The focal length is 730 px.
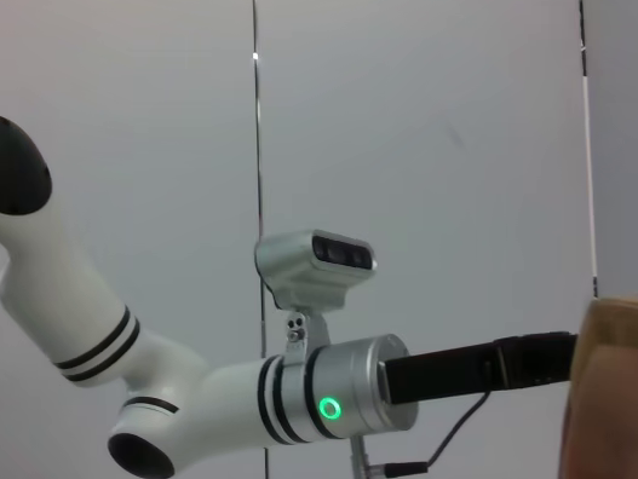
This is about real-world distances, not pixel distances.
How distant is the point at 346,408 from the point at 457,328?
0.46m

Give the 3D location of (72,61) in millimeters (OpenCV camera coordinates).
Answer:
(-280, -202, 838)

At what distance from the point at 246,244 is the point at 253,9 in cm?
28.5

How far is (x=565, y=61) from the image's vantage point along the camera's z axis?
96.2 centimetres

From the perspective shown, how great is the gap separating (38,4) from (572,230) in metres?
0.69

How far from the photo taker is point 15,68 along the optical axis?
2.707ft

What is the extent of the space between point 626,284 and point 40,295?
699 mm

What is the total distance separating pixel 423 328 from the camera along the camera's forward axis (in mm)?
880

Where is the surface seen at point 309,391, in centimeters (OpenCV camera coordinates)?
(-0.6, 9.7, 46.3)

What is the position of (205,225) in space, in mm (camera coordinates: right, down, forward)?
(-132, -16, 845)

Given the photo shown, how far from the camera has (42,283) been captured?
45.0cm

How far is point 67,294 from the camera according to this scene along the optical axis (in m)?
0.46

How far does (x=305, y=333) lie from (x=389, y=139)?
0.47m

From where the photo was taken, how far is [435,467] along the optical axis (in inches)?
33.87

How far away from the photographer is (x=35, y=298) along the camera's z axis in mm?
452

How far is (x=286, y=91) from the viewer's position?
0.88 m

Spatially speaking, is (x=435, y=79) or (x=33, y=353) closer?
(x=33, y=353)

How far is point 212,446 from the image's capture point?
494 mm

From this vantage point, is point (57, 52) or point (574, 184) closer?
point (57, 52)

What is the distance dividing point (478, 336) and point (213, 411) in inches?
18.92
